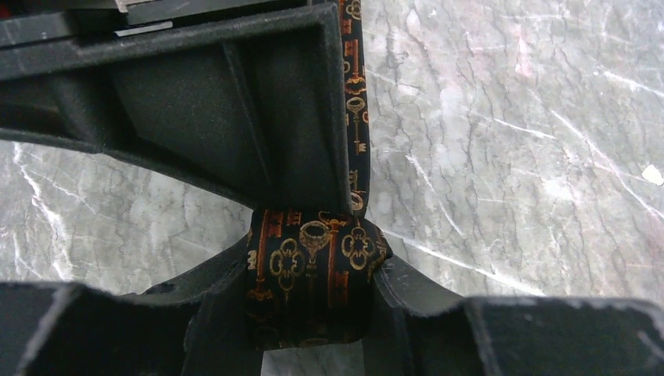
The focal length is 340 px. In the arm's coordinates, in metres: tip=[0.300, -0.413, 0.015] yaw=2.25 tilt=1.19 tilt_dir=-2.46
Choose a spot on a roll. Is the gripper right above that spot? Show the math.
Roll: at (312, 286)
Spot straight below the gripper: (317, 229)
Gap right in the picture ≈ 0.002 m
Gap up in the picture ≈ -0.025 m
Picture right, in the arm's axes = (cos(yaw), sin(yaw)) = (cos(2.25), sin(2.25)) = (-0.628, 0.778)
Picture up, in the arm's axes = (-sin(yaw), cos(yaw)) = (-0.778, -0.628)
Move = gap right * picture right + gap up * picture up = 0.002 * (-0.628, 0.778) + (-0.025) * (-0.778, -0.628) = (0.018, 0.017) m
Goal = tip + move = (0.300, -0.413) + (0.018, 0.017) = (0.318, -0.396) m
Length of the move = sqrt(0.018^2 + 0.017^2) = 0.025 m
Lined up (within 0.02 m)? 0.025 >= 0.02, so no
